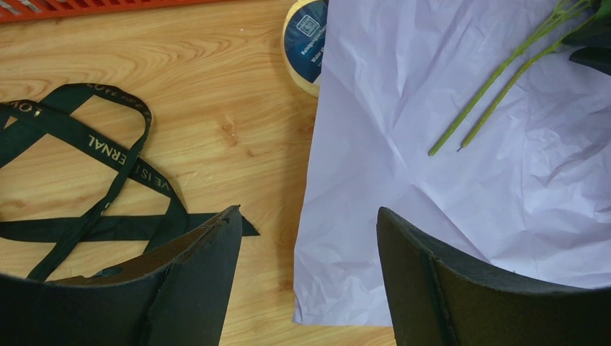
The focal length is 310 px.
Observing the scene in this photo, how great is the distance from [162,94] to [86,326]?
1.044 ft

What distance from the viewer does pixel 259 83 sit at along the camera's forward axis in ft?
1.11

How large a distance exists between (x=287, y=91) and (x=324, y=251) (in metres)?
0.17

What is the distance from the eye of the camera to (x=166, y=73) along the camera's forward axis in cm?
32.7

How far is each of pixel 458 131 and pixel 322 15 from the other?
0.652 feet

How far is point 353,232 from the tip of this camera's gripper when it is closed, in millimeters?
166

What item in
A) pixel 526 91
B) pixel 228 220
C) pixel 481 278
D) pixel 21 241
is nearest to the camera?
pixel 481 278

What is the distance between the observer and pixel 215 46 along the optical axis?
33.7 cm

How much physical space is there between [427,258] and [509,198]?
332 millimetres

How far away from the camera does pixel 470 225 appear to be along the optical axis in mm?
346

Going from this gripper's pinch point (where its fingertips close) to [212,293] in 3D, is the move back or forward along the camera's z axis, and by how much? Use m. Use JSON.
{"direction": "back", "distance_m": 0.045}

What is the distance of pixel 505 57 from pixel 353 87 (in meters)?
0.21

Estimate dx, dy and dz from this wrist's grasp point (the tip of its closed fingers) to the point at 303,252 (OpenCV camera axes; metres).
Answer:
(-0.005, 0.052, 0.132)

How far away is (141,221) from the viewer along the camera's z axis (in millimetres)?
305

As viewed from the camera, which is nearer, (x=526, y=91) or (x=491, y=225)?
(x=491, y=225)

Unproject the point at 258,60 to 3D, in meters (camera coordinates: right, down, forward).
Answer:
(-0.058, -0.127, 0.341)

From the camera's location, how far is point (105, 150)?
308mm

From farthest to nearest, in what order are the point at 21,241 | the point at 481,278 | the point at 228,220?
the point at 21,241
the point at 228,220
the point at 481,278

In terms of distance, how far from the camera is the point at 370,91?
0.32 meters

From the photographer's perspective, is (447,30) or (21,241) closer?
(21,241)

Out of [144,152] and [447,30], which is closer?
[144,152]

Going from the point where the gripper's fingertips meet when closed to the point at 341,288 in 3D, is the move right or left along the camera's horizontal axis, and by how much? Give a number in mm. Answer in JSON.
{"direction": "right", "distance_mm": 30}

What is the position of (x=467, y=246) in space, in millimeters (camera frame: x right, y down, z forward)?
(172, 78, 341)

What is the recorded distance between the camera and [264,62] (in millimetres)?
341

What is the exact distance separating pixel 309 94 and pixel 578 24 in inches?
13.67

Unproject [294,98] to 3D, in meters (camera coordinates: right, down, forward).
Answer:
(-0.018, -0.085, 0.341)

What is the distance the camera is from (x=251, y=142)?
329 millimetres
